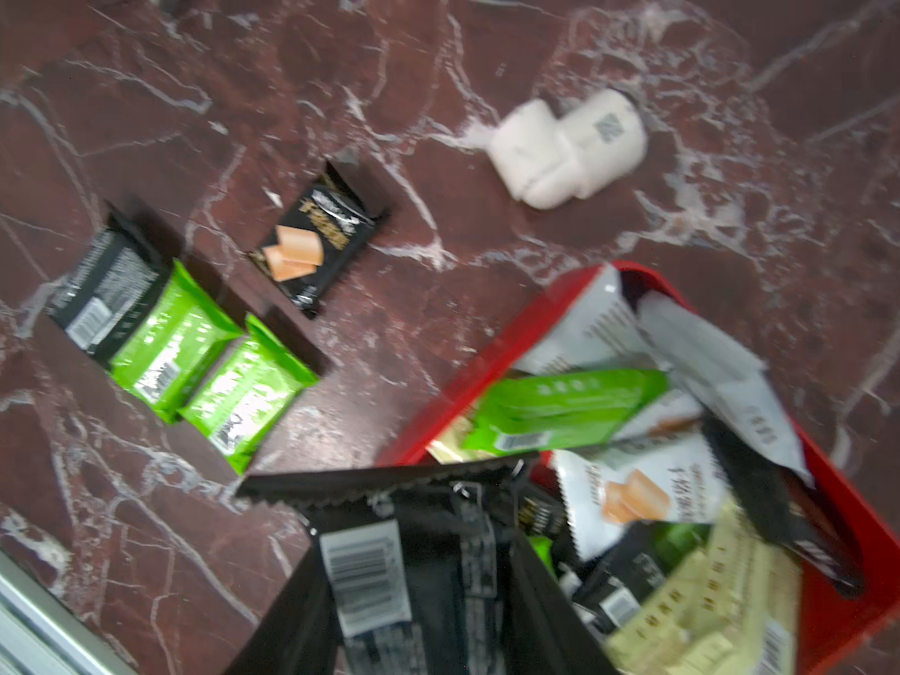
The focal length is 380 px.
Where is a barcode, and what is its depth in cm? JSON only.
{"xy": [361, 552], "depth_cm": 7.5}
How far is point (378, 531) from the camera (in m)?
0.074
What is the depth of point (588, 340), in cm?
16.6
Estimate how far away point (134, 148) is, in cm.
22.9
